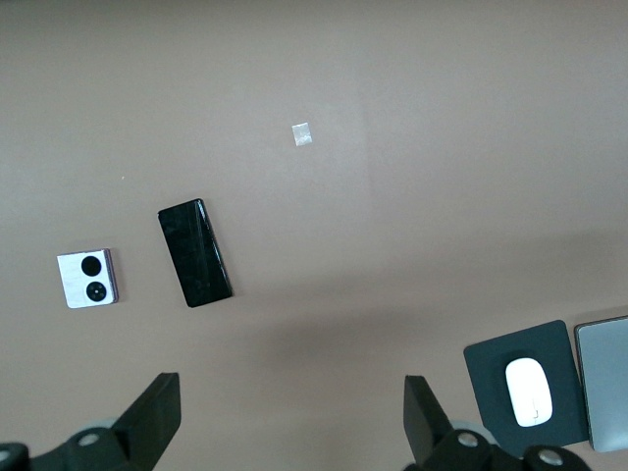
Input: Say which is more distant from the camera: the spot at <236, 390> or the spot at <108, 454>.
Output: spot at <236, 390>
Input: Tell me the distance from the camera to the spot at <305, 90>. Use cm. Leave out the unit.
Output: 55.1
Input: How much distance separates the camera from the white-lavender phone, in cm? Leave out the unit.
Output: 57.5
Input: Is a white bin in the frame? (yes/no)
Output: no
